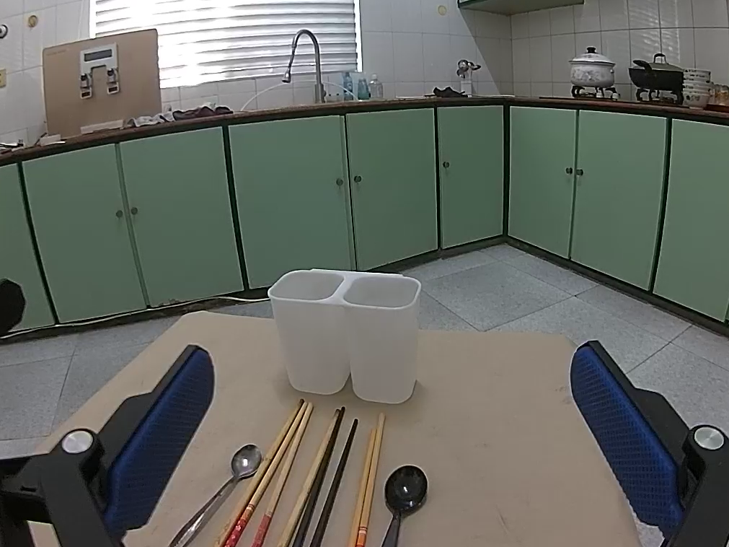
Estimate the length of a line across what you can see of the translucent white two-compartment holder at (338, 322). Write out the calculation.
Actual span ≈ 14.2 cm
Opposite edges: (278, 332), (417, 339)
Span in pixels = sqrt((417 - 278)^2 + (339 - 332)^2) = 139 px
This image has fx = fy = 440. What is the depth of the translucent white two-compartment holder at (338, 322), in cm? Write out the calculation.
Distance = focal length * actual span / span in pixels = 440 * 14.2 / 139 = 44.9 cm
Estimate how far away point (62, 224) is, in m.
1.37
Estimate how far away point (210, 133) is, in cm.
157.2
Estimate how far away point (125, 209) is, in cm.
148.3
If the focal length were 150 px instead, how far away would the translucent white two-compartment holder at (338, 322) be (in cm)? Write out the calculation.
Distance = focal length * actual span / span in pixels = 150 * 14.2 / 139 = 15.3 cm
